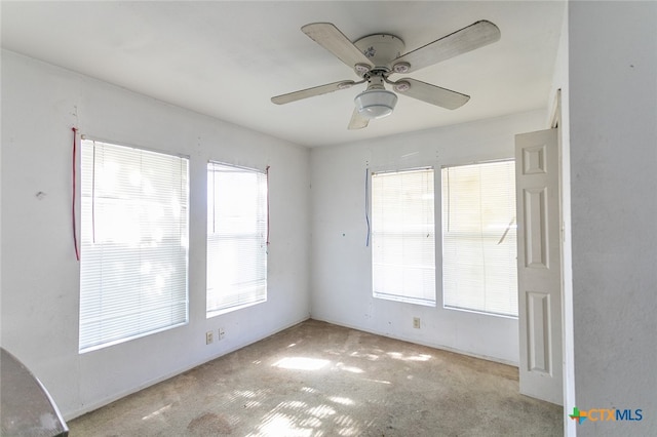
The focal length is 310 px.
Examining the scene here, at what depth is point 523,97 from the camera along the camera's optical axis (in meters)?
2.57

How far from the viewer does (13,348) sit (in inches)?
74.2

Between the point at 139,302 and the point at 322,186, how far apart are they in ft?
8.28

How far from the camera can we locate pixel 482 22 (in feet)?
3.75

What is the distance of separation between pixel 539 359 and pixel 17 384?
9.61 ft

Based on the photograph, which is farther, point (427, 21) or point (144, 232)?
point (144, 232)

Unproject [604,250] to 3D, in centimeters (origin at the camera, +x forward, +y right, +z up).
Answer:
(125, 113, -13)

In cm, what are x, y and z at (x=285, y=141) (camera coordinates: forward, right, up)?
(392, -55, 99)

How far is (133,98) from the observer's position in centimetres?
247

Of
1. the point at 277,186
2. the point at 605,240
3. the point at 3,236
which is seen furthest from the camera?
the point at 277,186

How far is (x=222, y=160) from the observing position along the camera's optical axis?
3.15 m

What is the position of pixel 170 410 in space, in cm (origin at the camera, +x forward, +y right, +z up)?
(221, -114, -139)

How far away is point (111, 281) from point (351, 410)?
2.05m

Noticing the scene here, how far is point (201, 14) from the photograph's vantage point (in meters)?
1.53

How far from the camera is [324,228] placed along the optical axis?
13.8 ft

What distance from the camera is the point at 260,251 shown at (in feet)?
11.8

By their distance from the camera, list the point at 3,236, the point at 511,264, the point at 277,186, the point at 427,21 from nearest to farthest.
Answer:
1. the point at 427,21
2. the point at 3,236
3. the point at 511,264
4. the point at 277,186

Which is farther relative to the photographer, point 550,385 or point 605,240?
point 550,385

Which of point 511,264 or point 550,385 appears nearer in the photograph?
point 550,385

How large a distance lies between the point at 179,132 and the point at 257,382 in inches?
90.8

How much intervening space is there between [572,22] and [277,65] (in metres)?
1.55

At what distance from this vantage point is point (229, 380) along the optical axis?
2643 mm

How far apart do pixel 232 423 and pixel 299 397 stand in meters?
0.52
